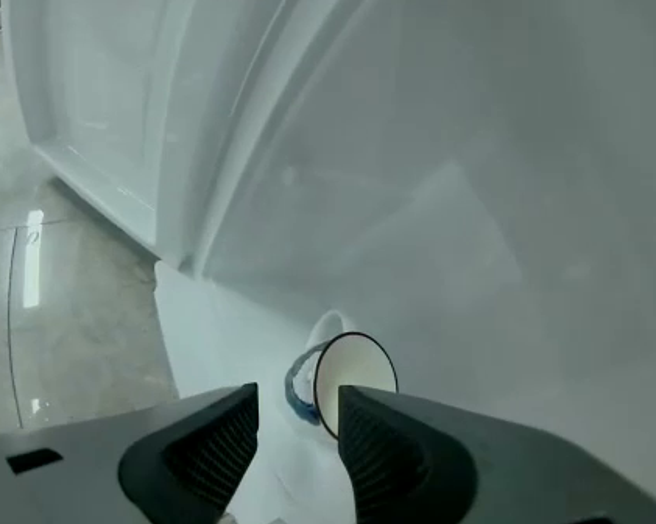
nearer item, the spot at 147,301 vs the spot at 120,393:
spot at 120,393
the spot at 83,262 z-depth (mm):
195
camera range to the spot at 162,376 (mm):
203
d(the spot at 83,262, the spot at 147,301) (mm):
98
the spot at 150,345 distance to camera (mm):
209
lens-to-spot at 130,262 distance (mm):
230
d(the spot at 120,393, the spot at 130,262) (mm):
155
the spot at 173,393 depth (from camera) (mm):
201
